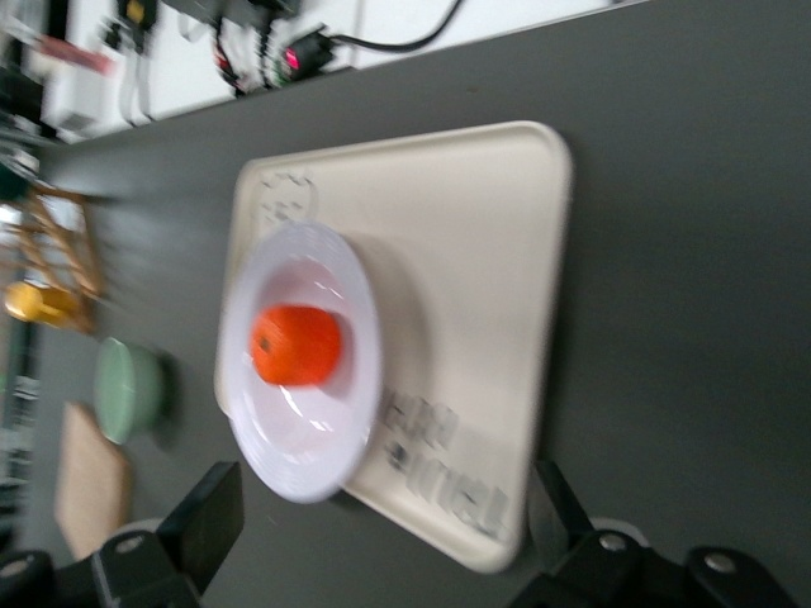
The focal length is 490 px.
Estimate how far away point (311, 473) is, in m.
0.373
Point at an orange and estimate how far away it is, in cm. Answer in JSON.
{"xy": [294, 338], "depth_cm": 36.4}
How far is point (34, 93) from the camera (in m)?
1.090
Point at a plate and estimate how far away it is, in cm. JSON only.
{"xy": [302, 436], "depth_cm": 40.9}
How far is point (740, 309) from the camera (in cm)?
21.5
